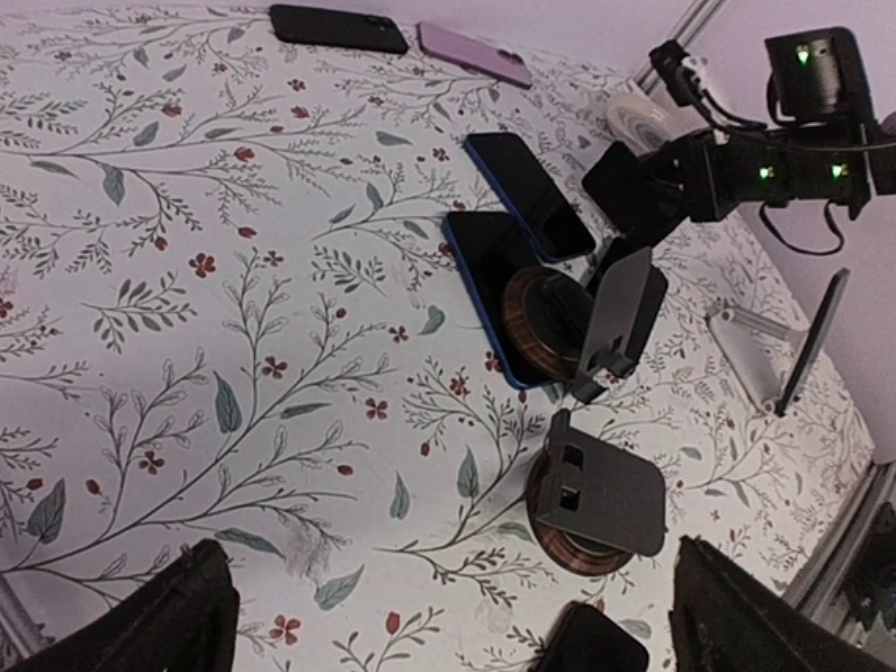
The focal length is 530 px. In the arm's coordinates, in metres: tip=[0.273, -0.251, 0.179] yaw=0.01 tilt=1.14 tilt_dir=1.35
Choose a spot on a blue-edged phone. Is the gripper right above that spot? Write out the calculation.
Blue-edged phone: pixel (489, 242)
Where the gripper would land: (296, 611)
Offset right in the picture ≈ 0.107 m
Offset up in the picture ≈ 0.265 m
Picture right, in the arm's axes = (cos(yaw), sin(yaw)) = (cos(0.01), sin(0.01)) = (1.000, 0.010)
Picture up, in the arm's axes = (-sin(yaw), cos(yaw)) = (-0.010, 1.000)
Move = offset right · picture right + offset up · picture up = 0.107 · (1.000, 0.010) + 0.265 · (-0.010, 1.000) = (0.104, 0.266) m
New position = tip + move = (0.273, -0.251) + (0.104, 0.266) = (0.377, 0.015) m
Length of the move = √(0.104² + 0.266²) = 0.286 m
Lined up (within 0.02 m)? 0.286 ≥ 0.02, so no
